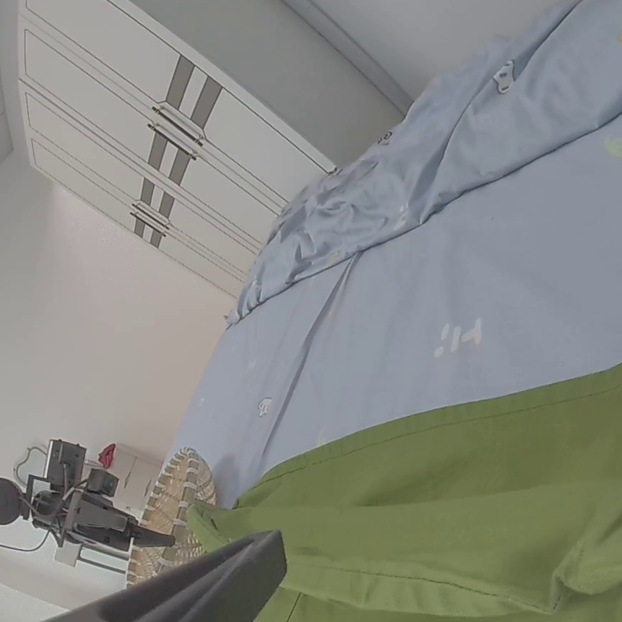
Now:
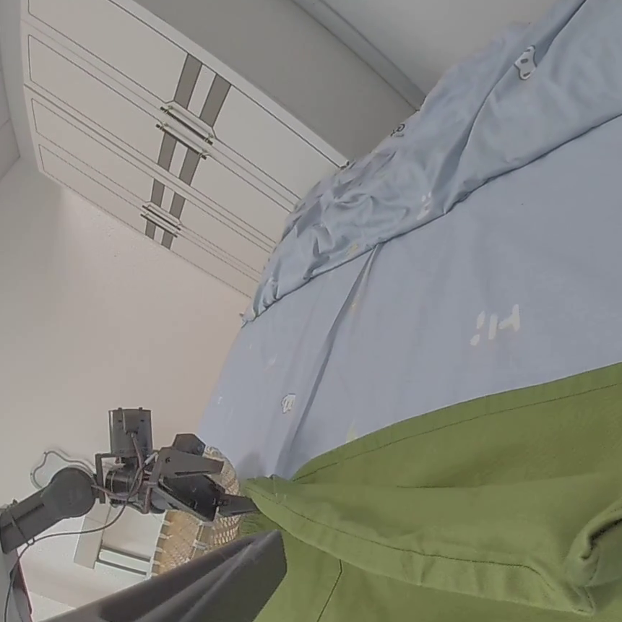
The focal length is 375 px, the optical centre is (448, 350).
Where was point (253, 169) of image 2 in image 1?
[242, 171]
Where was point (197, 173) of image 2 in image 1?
[187, 173]
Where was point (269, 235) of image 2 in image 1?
[256, 237]
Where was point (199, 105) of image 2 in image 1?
[190, 106]
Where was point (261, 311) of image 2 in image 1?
[244, 313]
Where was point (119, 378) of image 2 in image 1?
[104, 377]
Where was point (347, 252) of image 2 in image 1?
[327, 259]
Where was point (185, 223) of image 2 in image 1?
[174, 222]
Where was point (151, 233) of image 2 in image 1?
[140, 232]
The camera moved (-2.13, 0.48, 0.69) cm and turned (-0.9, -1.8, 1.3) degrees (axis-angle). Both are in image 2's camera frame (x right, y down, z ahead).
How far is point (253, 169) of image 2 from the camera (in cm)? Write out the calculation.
Match in image 1: (242, 171)
Lens distortion: too large to triangulate
Depth ≈ 126.1 cm
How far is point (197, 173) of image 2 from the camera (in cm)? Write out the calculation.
Match in image 1: (187, 173)
Lens distortion: too large to triangulate
Depth ≈ 132.5 cm
